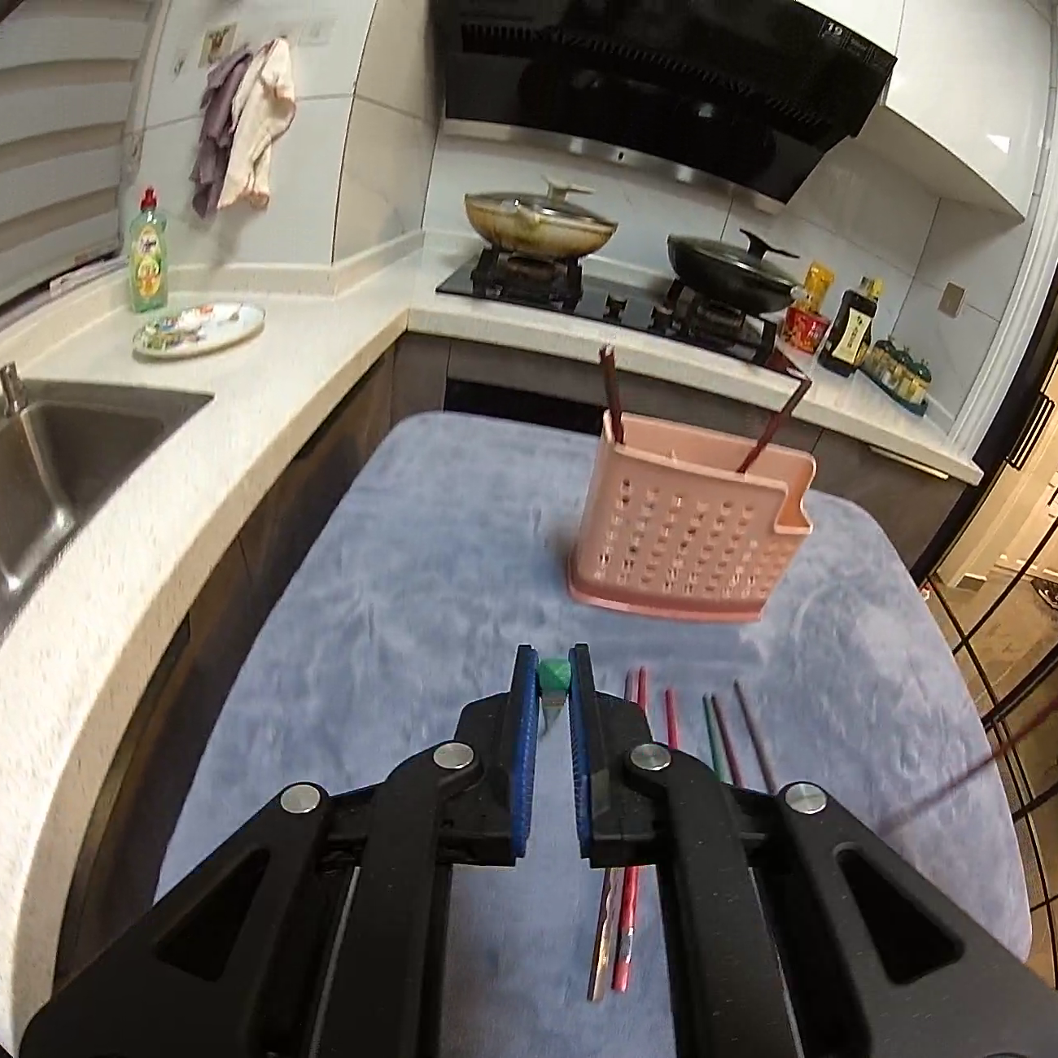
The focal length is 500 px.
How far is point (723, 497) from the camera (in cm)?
34.0
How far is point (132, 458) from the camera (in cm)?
32.4
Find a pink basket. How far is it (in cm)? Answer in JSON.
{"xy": [693, 530], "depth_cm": 36.2}
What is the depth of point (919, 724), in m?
0.351
